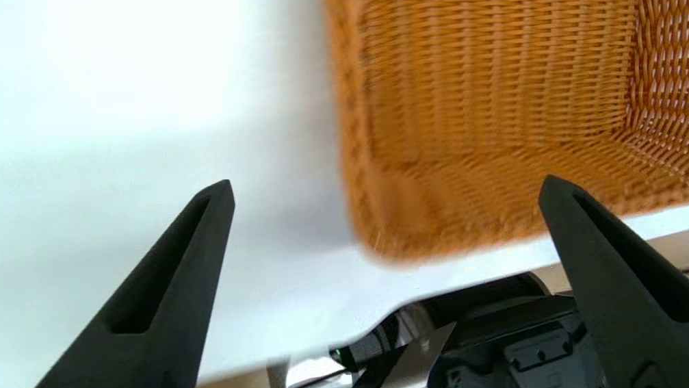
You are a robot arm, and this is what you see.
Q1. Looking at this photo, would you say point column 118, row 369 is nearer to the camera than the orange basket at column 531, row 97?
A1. yes

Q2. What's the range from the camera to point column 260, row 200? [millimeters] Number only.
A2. 319

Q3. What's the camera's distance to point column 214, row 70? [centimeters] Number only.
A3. 29.2

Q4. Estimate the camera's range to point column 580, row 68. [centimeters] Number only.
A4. 33.2

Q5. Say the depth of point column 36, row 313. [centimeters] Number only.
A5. 30.3

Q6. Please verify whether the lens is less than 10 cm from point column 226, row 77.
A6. no

